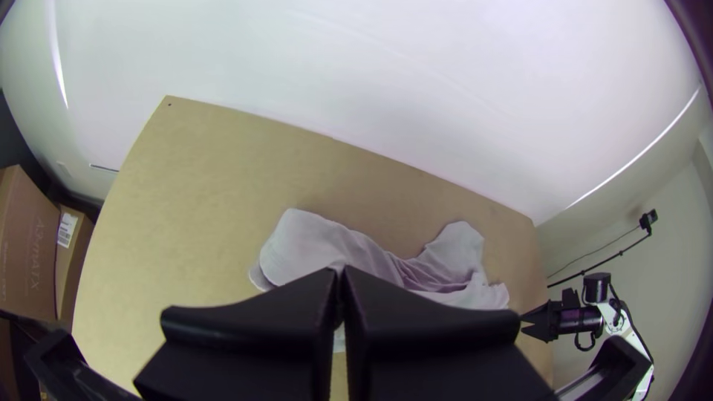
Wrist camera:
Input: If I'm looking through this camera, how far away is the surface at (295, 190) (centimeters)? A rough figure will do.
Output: It's about 44cm away.
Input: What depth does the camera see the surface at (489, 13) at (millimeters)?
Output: 279mm.
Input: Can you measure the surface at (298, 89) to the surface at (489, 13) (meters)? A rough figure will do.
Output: Roughly 0.37m.
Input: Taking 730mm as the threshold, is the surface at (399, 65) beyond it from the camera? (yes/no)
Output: No
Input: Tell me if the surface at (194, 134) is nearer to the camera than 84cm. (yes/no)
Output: Yes
